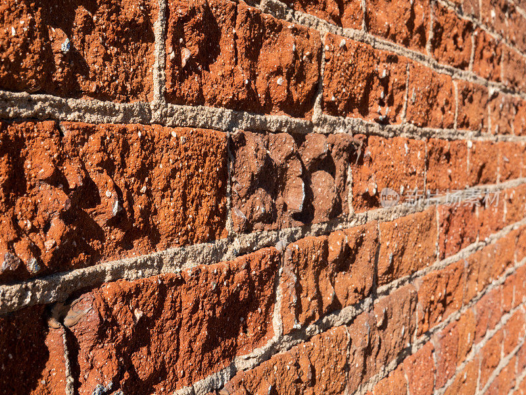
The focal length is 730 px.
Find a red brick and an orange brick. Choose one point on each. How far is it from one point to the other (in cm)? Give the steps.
Red brick: pixel (288, 179), depth ≈ 54.2 cm
Orange brick: pixel (363, 81), depth ≈ 61.6 cm
Difference in the image plane ≈ 10.7 cm
Depth difference = 61.6 - 54.2 = 7.4 cm
Straight-line distance = √(difference in the image plane² + depth difference²) = √(10.7² + 7.4²) = 13.0 cm
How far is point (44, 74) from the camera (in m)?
0.399
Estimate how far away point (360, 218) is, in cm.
63.1
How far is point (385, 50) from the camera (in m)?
0.649
